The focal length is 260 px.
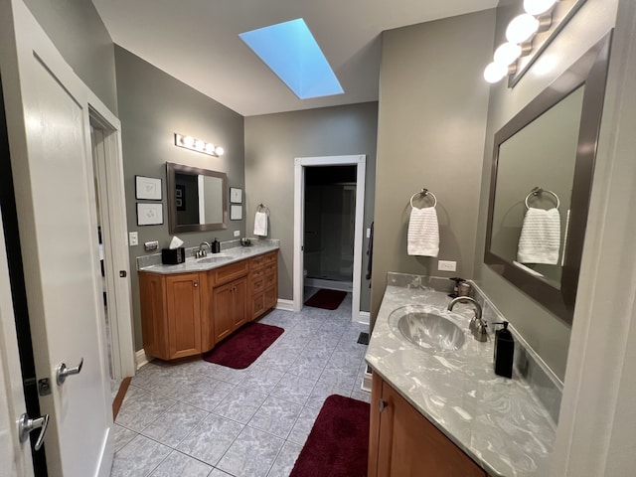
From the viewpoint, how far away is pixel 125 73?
2084 mm

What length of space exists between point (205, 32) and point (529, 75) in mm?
2067

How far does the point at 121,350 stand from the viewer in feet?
7.07

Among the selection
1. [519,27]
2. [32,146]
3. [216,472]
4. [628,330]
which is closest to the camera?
[628,330]

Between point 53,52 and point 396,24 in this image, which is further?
point 396,24

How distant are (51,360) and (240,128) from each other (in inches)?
131

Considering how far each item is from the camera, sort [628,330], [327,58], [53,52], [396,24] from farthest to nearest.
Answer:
[327,58] → [396,24] → [53,52] → [628,330]

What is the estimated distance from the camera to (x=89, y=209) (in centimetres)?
123

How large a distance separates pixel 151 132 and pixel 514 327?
3.00 m

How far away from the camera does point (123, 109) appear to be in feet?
6.84

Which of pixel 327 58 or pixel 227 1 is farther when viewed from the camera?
pixel 327 58

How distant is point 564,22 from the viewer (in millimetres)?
912

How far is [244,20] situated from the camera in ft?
5.72

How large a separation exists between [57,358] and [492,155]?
224 centimetres

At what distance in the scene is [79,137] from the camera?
1139 mm

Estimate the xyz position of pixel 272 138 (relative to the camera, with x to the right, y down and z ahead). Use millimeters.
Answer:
(-615, -1359, 3477)

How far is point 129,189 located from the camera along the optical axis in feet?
7.07

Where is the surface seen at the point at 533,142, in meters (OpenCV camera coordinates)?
(0.92, -0.41, 1.10)

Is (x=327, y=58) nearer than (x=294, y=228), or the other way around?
(x=327, y=58)

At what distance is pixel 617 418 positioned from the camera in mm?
311

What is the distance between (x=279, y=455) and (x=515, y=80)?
2433mm

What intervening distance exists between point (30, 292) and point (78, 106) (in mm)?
869

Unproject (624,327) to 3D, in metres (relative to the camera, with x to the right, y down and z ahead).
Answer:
(0.37, 0.11, 0.31)
